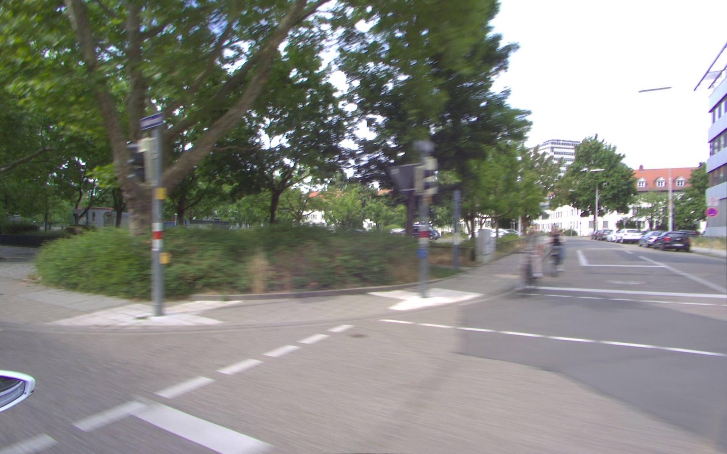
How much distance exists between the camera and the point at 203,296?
809 centimetres

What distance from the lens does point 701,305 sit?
311 inches

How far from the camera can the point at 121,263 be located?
822cm

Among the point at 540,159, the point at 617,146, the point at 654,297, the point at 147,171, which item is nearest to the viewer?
the point at 147,171

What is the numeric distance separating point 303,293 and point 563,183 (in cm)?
4445

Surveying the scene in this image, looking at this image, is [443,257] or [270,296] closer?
[270,296]

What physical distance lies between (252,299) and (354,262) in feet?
8.32

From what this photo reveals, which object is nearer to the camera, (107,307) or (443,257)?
(107,307)

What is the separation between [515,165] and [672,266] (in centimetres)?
1705

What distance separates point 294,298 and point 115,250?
4210 millimetres

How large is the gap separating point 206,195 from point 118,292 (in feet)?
69.0

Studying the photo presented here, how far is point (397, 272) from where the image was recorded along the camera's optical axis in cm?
1006

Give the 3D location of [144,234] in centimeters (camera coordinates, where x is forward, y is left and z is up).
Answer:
(918, 542, -2)

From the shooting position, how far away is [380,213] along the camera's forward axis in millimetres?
49167

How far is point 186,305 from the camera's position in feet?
25.5

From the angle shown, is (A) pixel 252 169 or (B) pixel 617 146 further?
(B) pixel 617 146

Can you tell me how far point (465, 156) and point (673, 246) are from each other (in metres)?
20.5

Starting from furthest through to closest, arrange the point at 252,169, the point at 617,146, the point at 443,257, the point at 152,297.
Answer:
1. the point at 617,146
2. the point at 252,169
3. the point at 443,257
4. the point at 152,297

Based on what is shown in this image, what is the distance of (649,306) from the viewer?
310 inches

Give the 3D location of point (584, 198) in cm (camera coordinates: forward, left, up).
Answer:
(7235, -4300, 671)

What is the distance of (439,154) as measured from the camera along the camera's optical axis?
742 inches

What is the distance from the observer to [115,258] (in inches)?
329

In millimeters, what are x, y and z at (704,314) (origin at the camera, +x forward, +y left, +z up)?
(7000, -6418, -1459)
